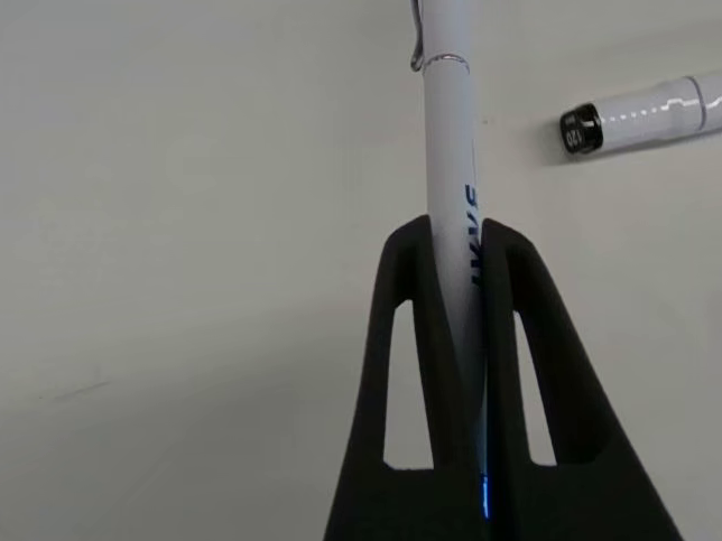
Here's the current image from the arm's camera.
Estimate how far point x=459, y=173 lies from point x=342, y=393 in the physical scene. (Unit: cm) 7.8 cm
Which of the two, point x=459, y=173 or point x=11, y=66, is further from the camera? point x=11, y=66
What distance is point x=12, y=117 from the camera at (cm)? 17.2 cm
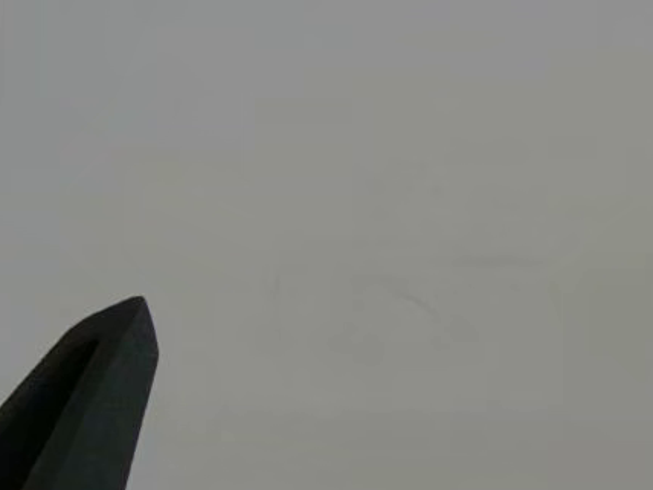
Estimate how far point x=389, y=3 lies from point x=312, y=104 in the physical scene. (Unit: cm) 11.5 cm
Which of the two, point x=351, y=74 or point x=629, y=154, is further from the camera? point x=351, y=74
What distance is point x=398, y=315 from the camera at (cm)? 29.9 cm
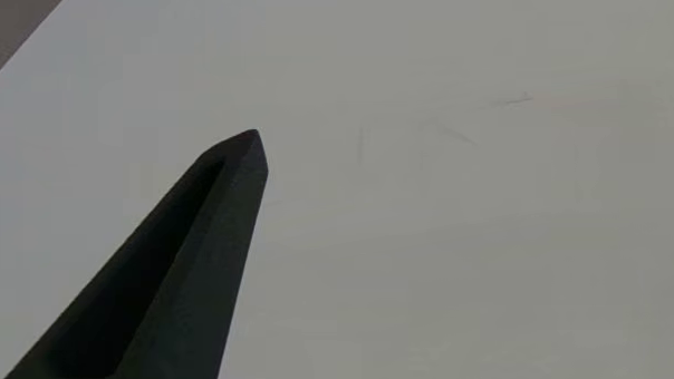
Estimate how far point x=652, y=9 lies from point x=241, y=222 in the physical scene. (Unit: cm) 31.3 cm
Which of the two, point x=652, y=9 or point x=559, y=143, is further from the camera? point x=652, y=9
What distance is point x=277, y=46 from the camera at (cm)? 39.3 cm
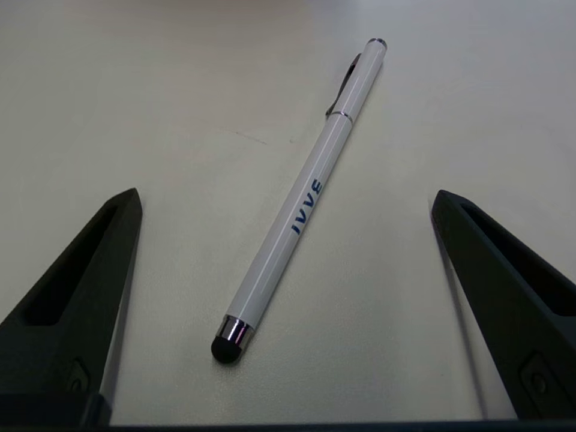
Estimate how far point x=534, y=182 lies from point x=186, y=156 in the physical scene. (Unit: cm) 12.4 cm
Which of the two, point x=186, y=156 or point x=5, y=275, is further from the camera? point x=186, y=156
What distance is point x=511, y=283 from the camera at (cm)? 8.6 cm
